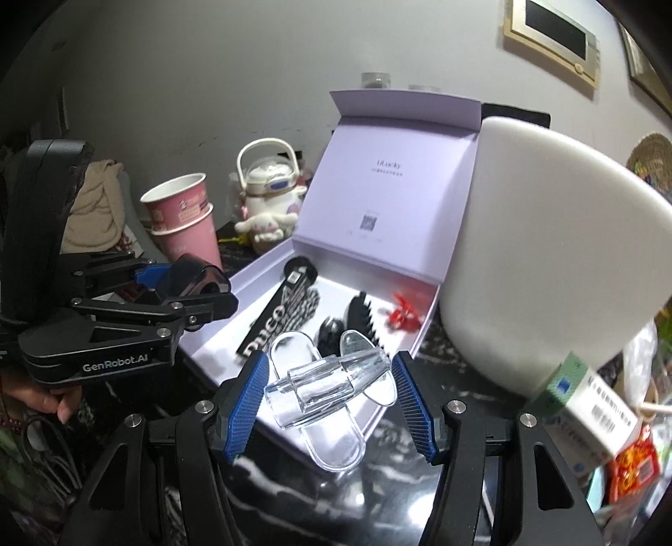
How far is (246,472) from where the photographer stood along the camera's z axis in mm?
178

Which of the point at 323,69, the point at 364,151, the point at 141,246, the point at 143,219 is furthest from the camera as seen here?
the point at 143,219

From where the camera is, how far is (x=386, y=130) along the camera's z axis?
326 millimetres

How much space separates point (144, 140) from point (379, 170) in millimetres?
957

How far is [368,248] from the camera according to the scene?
31.9cm

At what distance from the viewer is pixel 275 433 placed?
17.0 cm

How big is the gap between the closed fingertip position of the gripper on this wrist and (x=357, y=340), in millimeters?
17

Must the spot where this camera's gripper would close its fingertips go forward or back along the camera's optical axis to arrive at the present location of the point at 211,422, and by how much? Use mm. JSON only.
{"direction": "back", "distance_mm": 61}

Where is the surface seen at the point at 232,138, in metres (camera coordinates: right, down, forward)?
(-0.272, -0.407, 0.593)

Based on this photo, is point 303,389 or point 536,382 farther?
point 536,382

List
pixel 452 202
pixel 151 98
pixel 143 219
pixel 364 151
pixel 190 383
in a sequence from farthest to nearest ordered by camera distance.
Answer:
pixel 143 219 → pixel 151 98 → pixel 364 151 → pixel 452 202 → pixel 190 383

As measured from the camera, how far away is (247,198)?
36.9 centimetres

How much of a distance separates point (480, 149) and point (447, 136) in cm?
5.6

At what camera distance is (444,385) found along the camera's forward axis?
0.241 m

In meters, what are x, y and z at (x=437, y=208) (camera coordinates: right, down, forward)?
(0.128, -0.095, 0.284)

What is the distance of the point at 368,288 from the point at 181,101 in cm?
80.3

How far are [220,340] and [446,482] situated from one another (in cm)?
30.1

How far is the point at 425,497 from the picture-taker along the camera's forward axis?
0.504 feet

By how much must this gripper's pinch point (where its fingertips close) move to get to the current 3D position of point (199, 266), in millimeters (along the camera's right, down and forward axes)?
(-87, -50, 25)

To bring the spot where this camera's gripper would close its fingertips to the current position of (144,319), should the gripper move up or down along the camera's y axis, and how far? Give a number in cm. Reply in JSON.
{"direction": "up", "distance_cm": 1.9}

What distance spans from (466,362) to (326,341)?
0.162 metres

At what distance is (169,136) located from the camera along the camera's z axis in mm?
649

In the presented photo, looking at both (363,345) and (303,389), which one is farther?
(363,345)

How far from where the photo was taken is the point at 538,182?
0.144m

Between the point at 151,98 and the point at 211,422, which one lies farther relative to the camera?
the point at 151,98

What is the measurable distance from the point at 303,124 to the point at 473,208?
45.0 centimetres

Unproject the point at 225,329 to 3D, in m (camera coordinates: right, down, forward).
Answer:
(-0.135, 0.054, 0.310)
